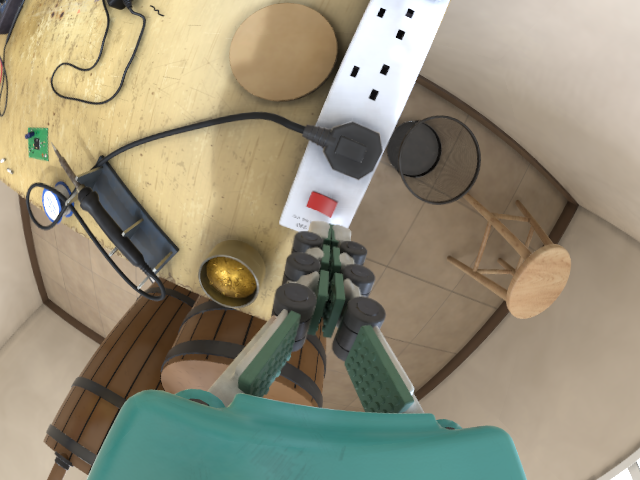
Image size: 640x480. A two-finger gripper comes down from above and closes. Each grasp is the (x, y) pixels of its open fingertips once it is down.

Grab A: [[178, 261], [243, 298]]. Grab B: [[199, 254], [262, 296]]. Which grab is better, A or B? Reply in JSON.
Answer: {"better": "B", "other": "slips"}

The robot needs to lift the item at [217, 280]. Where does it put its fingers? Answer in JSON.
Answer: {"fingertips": [[201, 248], [270, 288]]}

